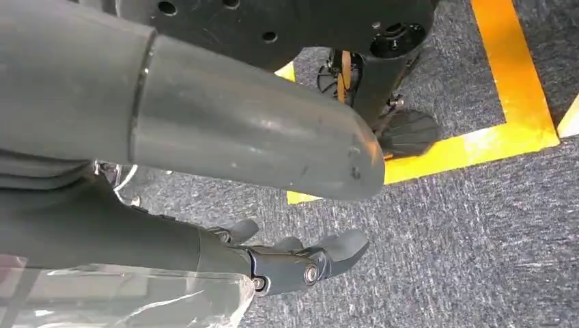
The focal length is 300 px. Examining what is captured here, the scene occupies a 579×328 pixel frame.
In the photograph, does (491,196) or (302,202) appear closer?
(491,196)

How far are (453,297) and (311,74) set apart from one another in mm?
598

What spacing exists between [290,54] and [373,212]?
19.61 inches

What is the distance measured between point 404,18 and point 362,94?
0.134m

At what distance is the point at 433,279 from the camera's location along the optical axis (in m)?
0.542

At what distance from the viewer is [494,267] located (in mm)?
498

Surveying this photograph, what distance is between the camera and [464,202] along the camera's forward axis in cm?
54.1

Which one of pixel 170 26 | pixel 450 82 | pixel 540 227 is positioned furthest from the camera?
pixel 450 82

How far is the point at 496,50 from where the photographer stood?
56.5 centimetres

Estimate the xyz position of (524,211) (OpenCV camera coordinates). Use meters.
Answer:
(0.395, 0.077, 0.493)

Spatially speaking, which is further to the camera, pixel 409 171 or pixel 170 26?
pixel 409 171

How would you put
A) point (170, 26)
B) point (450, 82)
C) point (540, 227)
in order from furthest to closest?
point (450, 82) → point (540, 227) → point (170, 26)

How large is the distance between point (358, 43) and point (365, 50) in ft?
0.054

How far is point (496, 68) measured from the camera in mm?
560

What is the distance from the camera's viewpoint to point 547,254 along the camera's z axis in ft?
1.532

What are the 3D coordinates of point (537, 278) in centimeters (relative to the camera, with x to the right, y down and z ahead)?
(39.5, 18.0, 46.8)

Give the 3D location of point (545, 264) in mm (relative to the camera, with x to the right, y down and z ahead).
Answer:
(407, 156, 466)

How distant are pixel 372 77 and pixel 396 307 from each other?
1.485 feet

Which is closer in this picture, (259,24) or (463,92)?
(259,24)

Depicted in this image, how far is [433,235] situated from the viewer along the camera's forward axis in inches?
21.97

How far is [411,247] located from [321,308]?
23.6cm

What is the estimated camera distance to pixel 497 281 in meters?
0.492

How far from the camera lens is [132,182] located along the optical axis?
1097 millimetres
